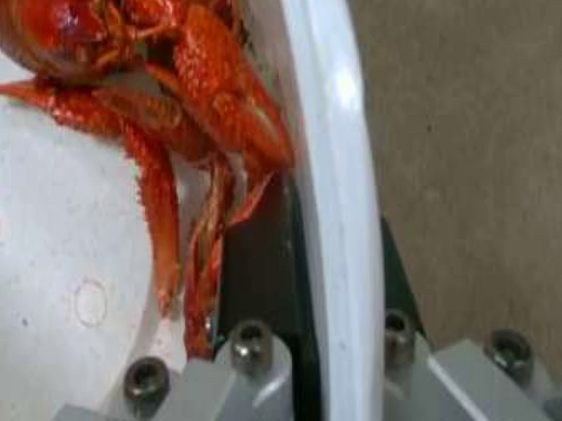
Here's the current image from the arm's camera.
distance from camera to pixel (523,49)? 0.638 m
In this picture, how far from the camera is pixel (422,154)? 0.689 m
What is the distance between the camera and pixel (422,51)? 0.681 m
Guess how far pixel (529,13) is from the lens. 0.633 m
